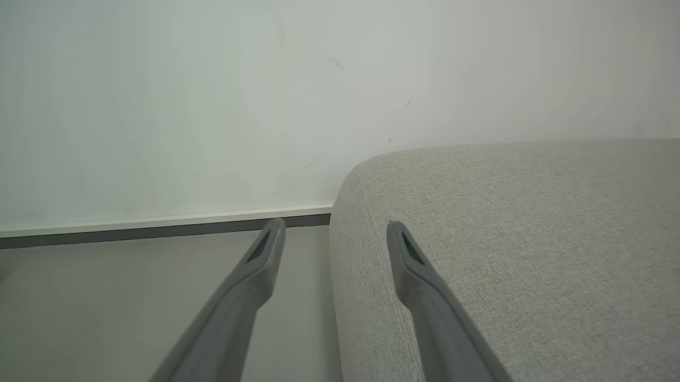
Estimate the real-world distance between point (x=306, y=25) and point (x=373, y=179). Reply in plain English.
Around 0.338 metres.
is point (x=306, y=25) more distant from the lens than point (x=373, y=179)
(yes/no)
Yes
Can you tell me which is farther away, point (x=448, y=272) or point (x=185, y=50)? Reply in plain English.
Point (x=185, y=50) is further.
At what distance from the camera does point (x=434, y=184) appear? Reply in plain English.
Roughly 0.297 metres.
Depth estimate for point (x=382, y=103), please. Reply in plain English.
About 0.565 metres.
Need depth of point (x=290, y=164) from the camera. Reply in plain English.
Roughly 0.631 metres from the viewpoint.
